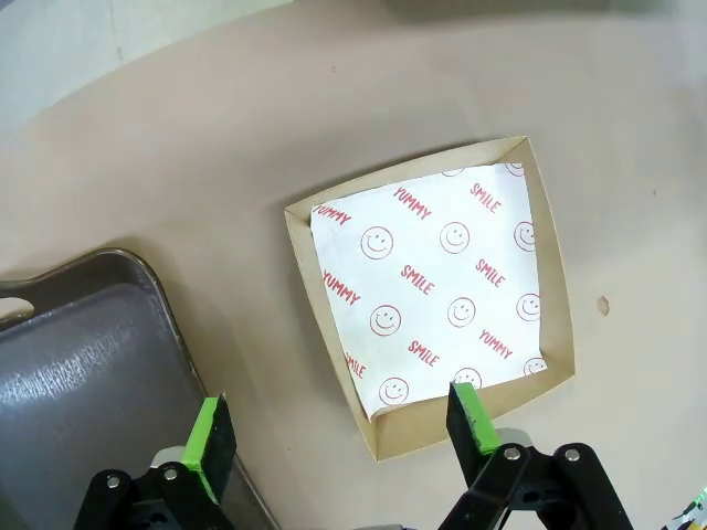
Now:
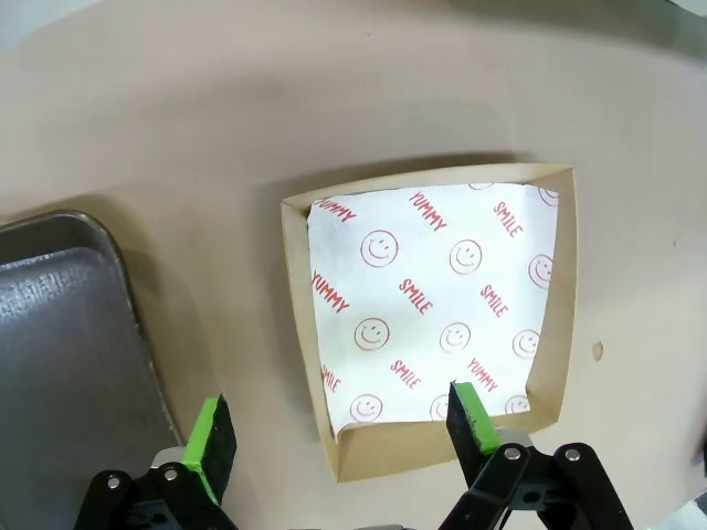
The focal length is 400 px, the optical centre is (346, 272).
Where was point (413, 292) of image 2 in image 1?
[414, 276]
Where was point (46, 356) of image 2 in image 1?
[99, 385]
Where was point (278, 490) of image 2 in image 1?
[327, 486]
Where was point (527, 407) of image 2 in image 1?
[544, 367]
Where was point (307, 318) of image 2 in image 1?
[325, 313]
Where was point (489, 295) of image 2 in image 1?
[484, 268]
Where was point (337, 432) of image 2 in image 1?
[370, 415]
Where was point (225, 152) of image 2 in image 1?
[234, 184]
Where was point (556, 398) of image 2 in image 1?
[568, 352]
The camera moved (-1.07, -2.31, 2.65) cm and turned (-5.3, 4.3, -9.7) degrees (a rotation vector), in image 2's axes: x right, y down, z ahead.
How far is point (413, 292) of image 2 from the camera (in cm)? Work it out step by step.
Match in image 1: (414, 276)
Lens distortion: small
Without the rotation = (414, 276) rotated by (5.3, -4.3, 9.7) degrees = (385, 248)
Parallax in y = 248 - 292 = -44 px
Pixels from centre = 248 - 272 = -24 px
Depth = (focal length * move down - pixels from centre * move ahead) / parallax = (400 * (-2.31) - (-24) * 2.65) / (-44) = (-924 - (-63.6)) / (-44) = -860.4 / (-44) = 19.6 cm
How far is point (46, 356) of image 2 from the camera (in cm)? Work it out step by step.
Match in image 1: (99, 385)
Lens distortion: too large to triangulate
Depth by eye ≈ 17.5 cm
